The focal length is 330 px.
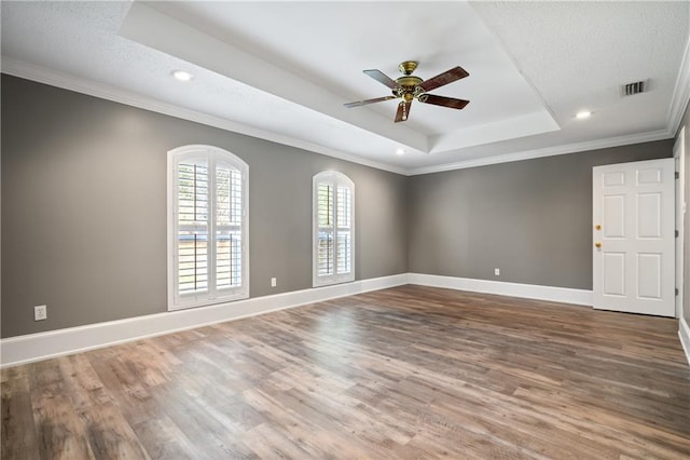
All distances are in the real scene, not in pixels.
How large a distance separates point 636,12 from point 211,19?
3128mm

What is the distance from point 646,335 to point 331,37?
4663mm

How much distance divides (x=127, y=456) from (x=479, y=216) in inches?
248

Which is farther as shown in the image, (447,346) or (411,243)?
(411,243)

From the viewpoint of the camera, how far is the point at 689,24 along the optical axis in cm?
229

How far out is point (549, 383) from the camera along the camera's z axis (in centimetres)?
251

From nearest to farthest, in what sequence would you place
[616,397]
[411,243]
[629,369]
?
1. [616,397]
2. [629,369]
3. [411,243]

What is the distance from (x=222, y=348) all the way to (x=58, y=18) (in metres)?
2.98

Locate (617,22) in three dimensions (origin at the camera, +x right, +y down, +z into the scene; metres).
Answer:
(1.93, -1.47, 2.31)

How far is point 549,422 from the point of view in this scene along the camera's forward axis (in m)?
1.99

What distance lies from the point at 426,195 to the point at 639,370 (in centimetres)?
499

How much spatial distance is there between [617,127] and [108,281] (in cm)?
672

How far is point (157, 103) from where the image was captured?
3738 mm

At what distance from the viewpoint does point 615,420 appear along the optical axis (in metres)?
2.02

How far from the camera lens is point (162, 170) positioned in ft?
12.5

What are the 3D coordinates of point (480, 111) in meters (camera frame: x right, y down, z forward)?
(1.94, -1.69, 4.68)

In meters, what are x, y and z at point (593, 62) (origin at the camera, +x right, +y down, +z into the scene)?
(2.18, -1.47, 2.86)

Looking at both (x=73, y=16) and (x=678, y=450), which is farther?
(x=73, y=16)

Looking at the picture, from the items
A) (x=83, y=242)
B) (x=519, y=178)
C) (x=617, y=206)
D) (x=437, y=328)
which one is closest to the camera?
(x=83, y=242)

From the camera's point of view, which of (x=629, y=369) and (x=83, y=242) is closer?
(x=629, y=369)

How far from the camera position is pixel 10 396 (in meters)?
2.33

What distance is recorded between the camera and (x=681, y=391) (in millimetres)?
2381

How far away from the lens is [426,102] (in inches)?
136
